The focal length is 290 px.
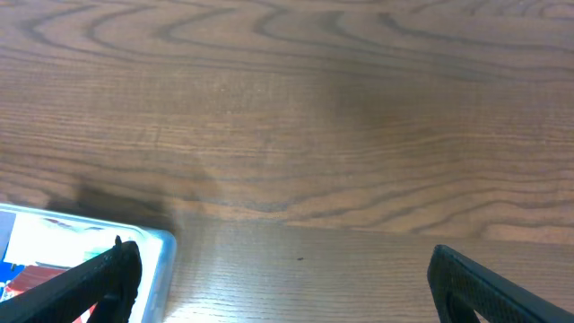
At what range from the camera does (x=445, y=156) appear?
34.1cm

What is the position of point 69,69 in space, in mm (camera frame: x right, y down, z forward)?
(-292, -124, 392)

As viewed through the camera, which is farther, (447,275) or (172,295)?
(172,295)

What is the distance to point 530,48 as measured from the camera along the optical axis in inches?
14.29

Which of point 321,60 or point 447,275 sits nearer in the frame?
point 447,275

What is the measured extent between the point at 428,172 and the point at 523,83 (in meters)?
0.167

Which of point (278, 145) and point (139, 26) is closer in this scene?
point (278, 145)

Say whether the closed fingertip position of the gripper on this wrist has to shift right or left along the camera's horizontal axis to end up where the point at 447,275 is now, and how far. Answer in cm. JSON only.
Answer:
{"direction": "right", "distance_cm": 4.8}

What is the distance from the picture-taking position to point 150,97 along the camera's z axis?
14.84 inches

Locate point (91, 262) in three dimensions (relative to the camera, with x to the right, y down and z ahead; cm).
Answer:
(-5.1, 2.7, 7.6)

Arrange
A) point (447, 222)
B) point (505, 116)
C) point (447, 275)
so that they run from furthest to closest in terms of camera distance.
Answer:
point (505, 116)
point (447, 222)
point (447, 275)

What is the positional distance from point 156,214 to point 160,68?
19.1cm

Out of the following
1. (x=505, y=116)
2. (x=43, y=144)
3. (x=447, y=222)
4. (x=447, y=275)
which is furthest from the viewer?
(x=43, y=144)

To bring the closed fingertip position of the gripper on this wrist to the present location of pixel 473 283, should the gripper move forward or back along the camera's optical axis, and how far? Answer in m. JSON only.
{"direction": "back", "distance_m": 0.021}

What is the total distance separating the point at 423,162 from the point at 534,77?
0.179 metres

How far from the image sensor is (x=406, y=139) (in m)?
0.348

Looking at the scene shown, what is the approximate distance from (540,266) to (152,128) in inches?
18.59

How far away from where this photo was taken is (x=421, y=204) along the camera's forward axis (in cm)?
33.1

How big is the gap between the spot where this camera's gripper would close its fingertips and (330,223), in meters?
0.246

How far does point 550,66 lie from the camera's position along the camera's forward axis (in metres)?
0.357

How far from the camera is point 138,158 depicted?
36.1 cm

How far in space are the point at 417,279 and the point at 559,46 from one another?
34.0 centimetres

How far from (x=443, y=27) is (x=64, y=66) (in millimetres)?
510

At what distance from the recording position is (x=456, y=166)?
33.8 centimetres

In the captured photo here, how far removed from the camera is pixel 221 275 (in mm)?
327

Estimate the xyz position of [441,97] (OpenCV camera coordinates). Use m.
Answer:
(0.194, -0.077, 0.356)

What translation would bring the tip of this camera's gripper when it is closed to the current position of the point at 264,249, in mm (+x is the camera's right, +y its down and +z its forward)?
(-23, 67, 235)
